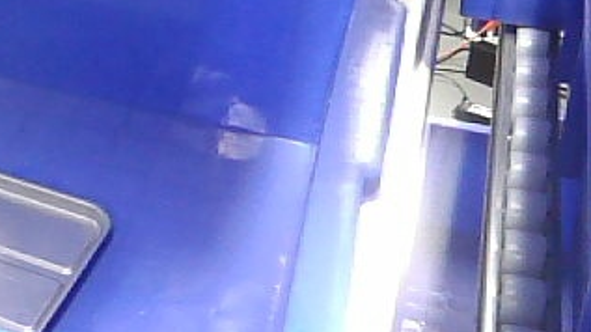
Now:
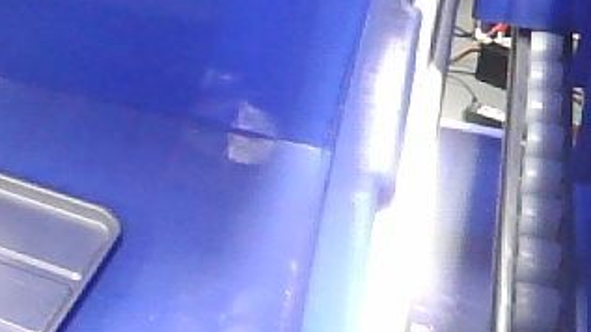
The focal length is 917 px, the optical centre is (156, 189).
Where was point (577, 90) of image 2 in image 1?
[562, 85]
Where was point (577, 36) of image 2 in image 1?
[562, 33]
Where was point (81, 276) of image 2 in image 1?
[71, 272]
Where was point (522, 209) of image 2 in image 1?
[508, 203]
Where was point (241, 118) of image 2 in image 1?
[231, 115]
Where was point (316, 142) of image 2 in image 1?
[303, 138]
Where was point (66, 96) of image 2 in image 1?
[56, 93]
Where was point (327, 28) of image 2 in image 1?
[314, 25]
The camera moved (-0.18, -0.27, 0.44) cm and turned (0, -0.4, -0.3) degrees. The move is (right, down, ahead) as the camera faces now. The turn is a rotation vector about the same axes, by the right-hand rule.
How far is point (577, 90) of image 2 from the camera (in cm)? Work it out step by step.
Match in image 1: (562, 85)
Lens distortion: small
Corrected for the turn = (562, 85) rotated by (0, 0.4, 0.3) degrees = (570, 87)
Shift in x = 570 − 577 = -7 px, too small to triangulate
Estimated depth ≈ 63.7 cm
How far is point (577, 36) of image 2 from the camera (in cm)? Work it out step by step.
Match in image 1: (562, 33)
Lens distortion: small
Corrected for the turn = (562, 33) rotated by (0, 0.4, 0.3) degrees = (570, 35)
Shift in x = 570 − 577 = -7 px, too small to triangulate
Estimated depth ≈ 67.2 cm
